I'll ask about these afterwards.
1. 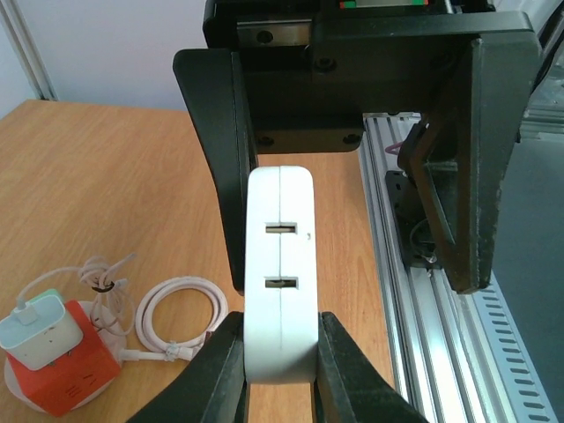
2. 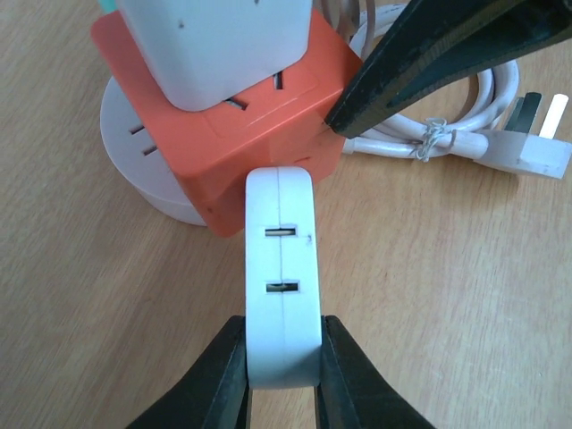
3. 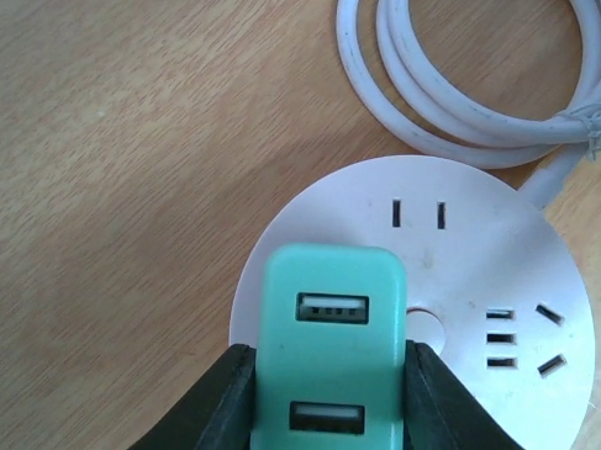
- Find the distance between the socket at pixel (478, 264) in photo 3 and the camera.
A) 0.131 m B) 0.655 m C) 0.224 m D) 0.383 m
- A
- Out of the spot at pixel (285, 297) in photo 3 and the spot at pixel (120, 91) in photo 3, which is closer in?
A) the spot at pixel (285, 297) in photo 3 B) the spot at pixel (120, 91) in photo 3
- A
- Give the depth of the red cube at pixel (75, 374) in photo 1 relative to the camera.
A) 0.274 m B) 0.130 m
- A
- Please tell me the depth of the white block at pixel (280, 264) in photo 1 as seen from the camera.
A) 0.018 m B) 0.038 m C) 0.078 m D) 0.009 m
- C
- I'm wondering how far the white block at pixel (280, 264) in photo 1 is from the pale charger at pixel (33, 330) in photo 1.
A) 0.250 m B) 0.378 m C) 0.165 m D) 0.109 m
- A
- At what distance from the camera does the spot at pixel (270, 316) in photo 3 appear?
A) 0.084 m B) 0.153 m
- A
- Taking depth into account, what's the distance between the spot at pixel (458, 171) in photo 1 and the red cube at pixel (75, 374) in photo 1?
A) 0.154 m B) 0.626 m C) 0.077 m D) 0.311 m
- D
